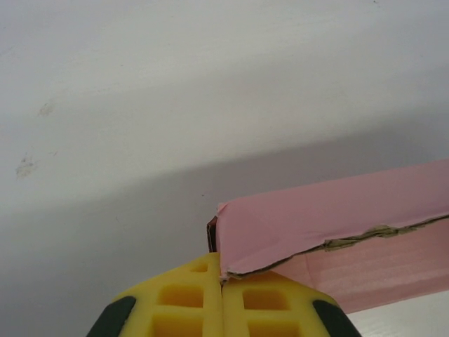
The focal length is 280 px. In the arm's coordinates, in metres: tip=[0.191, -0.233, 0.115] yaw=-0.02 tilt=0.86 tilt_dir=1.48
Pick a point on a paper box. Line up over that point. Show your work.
Paper box: pixel (316, 225)
Spot straight below the gripper: (227, 270)
Offset right in the picture ≈ 0.026 m
Offset up in the picture ≈ 0.013 m
Picture right, in the arm's axes = (cos(yaw), sin(yaw)) = (cos(-0.02), sin(-0.02)) = (1.000, -0.020)
Picture up, in the arm's axes = (-sin(yaw), cos(yaw)) = (0.020, 1.000)
Move = offset right * picture right + offset up * picture up = 0.026 * (1.000, -0.020) + 0.013 * (0.020, 1.000) = (0.026, 0.012) m
Target = tip + move = (0.191, -0.233) + (0.026, 0.012) = (0.217, -0.221) m
Length of the move = sqrt(0.026^2 + 0.012^2) = 0.029 m
Already lined up (within 0.02 m)? 0.029 >= 0.02, so no
